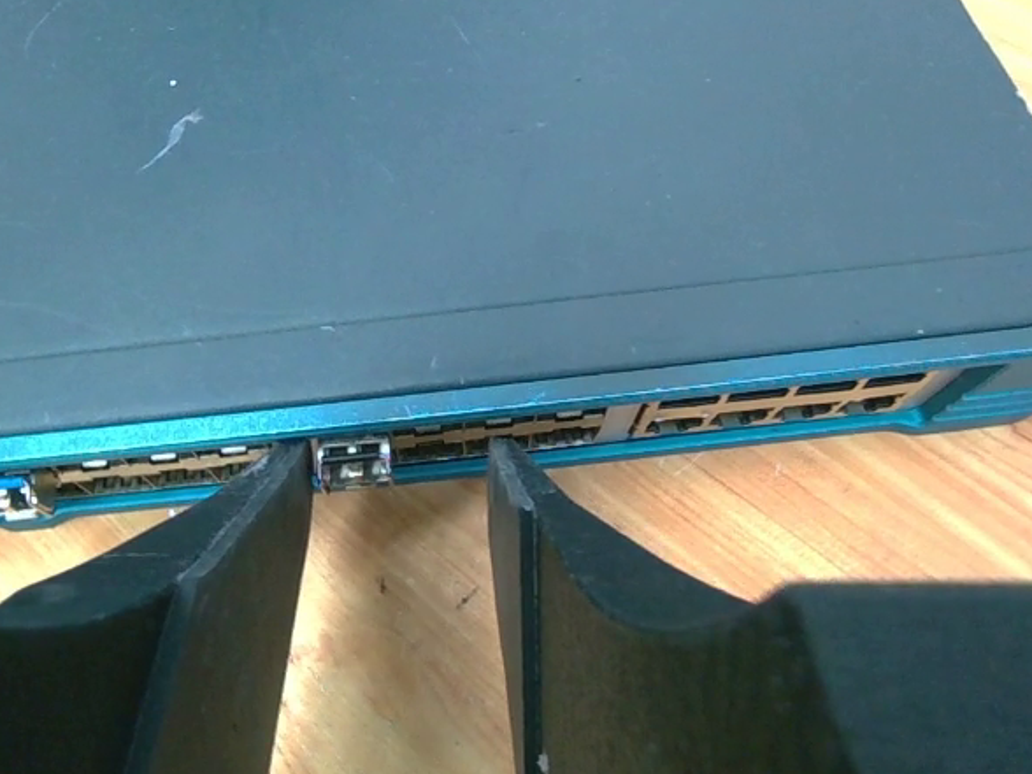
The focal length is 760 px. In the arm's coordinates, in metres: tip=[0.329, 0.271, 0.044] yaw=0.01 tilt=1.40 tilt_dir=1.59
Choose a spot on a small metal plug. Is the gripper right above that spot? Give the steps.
Small metal plug: at (355, 462)
Spot straight below the gripper: (396, 457)
Error right in the image ≈ -0.008 m
Error up in the image ≈ -0.002 m
Image right, in the arm's axes = (cos(yaw), sin(yaw)) = (cos(0.01), sin(0.01)) = (1.000, 0.010)
Image up, in the arm's axes = (-sin(yaw), cos(yaw)) = (-0.010, 1.000)
Move = error right * image right + error up * image up = -0.008 * (1.000, 0.010) + (-0.002) * (-0.010, 1.000) = (-0.008, -0.002) m
Target = tip + move = (0.329, 0.271) + (-0.008, -0.002) = (0.321, 0.269) m
Distance to move = sqrt((-0.008)^2 + (-0.002)^2) = 0.008 m
Lined up (within 0.02 m)? 0.008 < 0.02, so yes
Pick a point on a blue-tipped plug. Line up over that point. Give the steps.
Blue-tipped plug: at (7, 497)
Spot straight below the gripper: (396, 457)
Error right in the image ≈ -0.074 m
Error up in the image ≈ -0.009 m
Image right, in the arm's axes = (cos(yaw), sin(yaw)) = (cos(0.01), sin(0.01)) = (1.000, 0.010)
Image up, in the arm's axes = (-sin(yaw), cos(yaw)) = (-0.010, 1.000)
Move = error right * image right + error up * image up = -0.074 * (1.000, 0.010) + (-0.009) * (-0.010, 1.000) = (-0.074, -0.010) m
Target = tip + move = (0.329, 0.271) + (-0.074, -0.010) = (0.255, 0.261) m
Distance to move = sqrt((-0.074)^2 + (-0.010)^2) = 0.075 m
Lined up before moving (within 0.02 m)? 0.075 >= 0.02, so no
